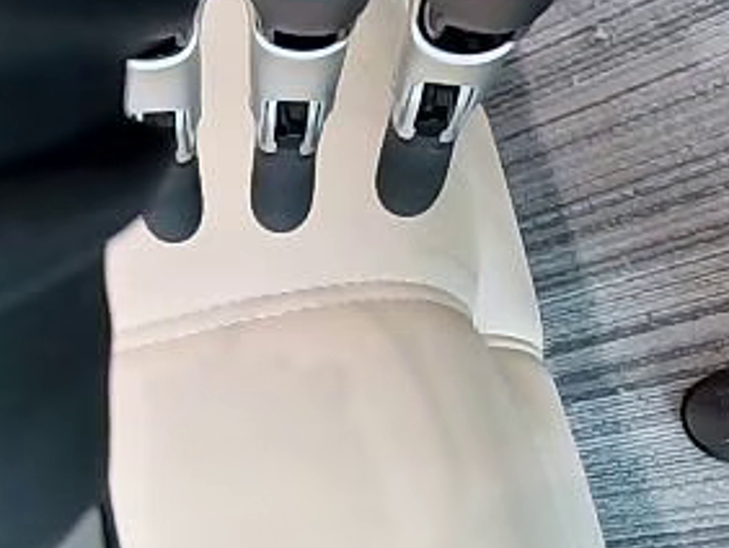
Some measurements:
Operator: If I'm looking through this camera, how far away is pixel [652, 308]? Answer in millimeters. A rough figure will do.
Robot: I'd say 595 millimetres.
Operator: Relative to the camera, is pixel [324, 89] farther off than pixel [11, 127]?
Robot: yes
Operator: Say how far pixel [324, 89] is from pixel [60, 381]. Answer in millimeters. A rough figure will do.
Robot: About 110 millimetres.
